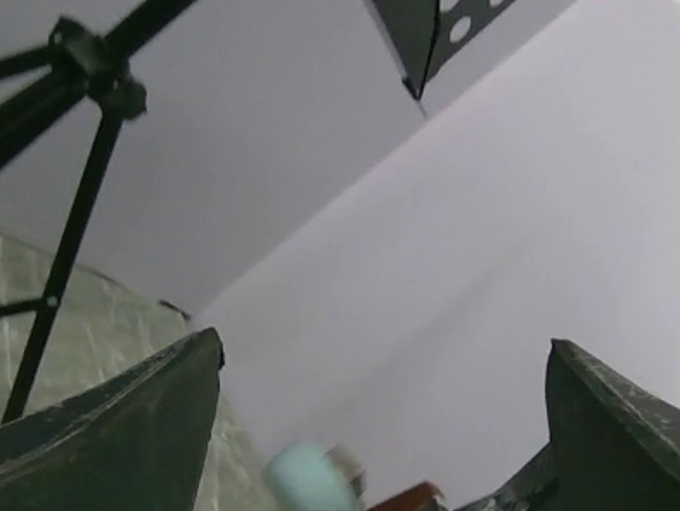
<question>Is distance camera to the spot at (367, 238) smaller than 200 cm?</question>
<answer>yes</answer>
<question>How do the spot at (154, 156) and the spot at (552, 414) compare, which is closer to the camera?</question>
<answer>the spot at (552, 414)</answer>
<question>Let me know the depth of the spot at (18, 349). In centimetres, please.</question>
<answer>67.4 cm</answer>
<question>Tell me the distance between the spot at (154, 156) and the spot at (552, 414). In centimetres, please.</question>
<answer>78.5 cm</answer>
<question>between the spot at (416, 397) and the spot at (0, 77) which is further from camera</question>
<answer>the spot at (416, 397)</answer>
<question>Tell me the distance between the camera and the spot at (340, 433). In centimetres, please.</question>
<answer>93.9 cm</answer>
